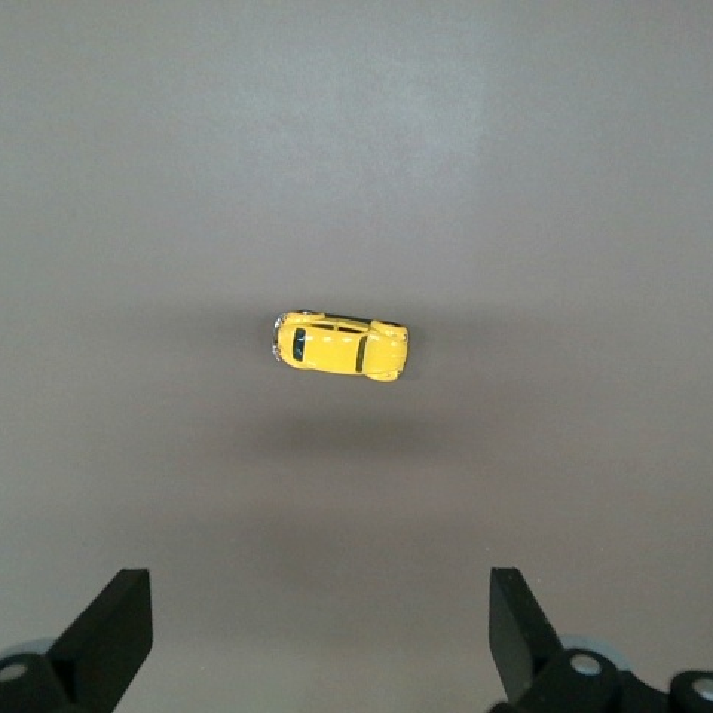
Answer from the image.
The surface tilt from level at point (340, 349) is 2°.
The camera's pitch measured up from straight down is 15°.
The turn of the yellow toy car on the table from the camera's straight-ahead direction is 86°.
